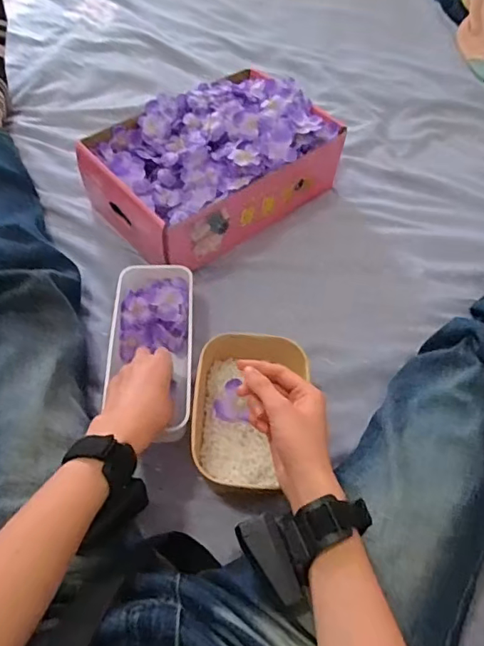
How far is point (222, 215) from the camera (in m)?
0.663
